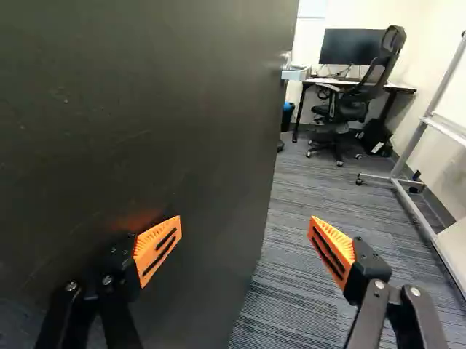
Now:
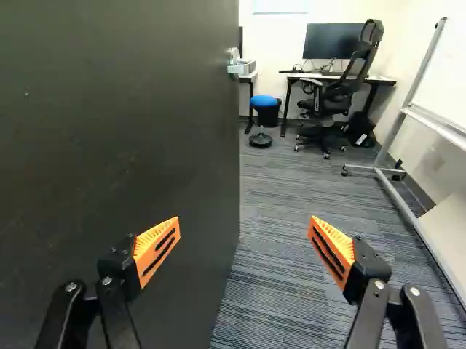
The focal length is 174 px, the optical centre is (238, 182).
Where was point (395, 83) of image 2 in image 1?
[414, 91]
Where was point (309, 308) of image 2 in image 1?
[319, 324]
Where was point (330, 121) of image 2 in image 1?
[344, 128]
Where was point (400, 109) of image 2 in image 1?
[422, 118]
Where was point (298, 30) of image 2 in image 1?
[315, 35]
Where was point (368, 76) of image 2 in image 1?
[387, 83]
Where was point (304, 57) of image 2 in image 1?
[320, 62]
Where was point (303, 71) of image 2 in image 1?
[319, 76]
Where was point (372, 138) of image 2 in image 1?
[388, 147]
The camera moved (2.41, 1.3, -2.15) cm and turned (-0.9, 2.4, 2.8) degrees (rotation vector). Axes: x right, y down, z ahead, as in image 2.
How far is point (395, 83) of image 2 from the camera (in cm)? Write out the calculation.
In image 1: (414, 91)
Lens distortion: too large to triangulate
Depth ≈ 197.3 cm
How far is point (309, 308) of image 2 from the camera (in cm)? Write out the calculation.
In image 1: (319, 324)
Lens distortion: small
Without the rotation = (319, 324) rotated by (0.9, -2.4, -2.8) degrees = (316, 313)
Parallax in x = 316 - 309 = 7 px, too small to triangulate
Depth ≈ 88.4 cm
